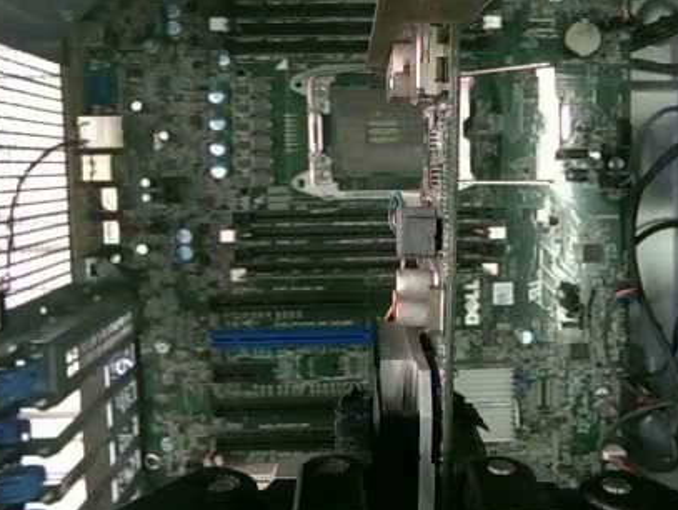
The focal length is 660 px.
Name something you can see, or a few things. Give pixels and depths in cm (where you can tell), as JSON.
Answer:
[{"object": "processor socket", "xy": [352, 117], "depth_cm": 36.4}, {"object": "motherboard", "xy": [260, 227], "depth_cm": 37.2}, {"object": "gpu", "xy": [417, 250]}]

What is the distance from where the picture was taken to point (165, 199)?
1.218ft

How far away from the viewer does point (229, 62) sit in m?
0.362

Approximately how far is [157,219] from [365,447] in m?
0.281

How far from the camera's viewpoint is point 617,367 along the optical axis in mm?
381

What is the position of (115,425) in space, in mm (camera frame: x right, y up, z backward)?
(-116, -89, -353)

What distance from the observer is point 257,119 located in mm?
363

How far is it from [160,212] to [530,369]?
0.231 m

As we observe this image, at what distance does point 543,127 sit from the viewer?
35.1cm

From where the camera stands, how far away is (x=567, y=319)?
377 millimetres

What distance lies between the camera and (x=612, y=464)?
15.22 inches

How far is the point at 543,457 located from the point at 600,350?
0.072 m

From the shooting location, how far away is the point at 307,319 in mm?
381

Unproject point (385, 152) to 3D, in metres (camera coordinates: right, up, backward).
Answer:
(0.026, 0.058, -0.366)

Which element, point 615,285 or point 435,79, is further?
point 615,285

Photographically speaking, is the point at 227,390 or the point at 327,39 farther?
the point at 227,390

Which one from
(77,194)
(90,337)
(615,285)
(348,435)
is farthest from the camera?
(615,285)

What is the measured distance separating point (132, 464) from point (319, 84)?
0.236 m
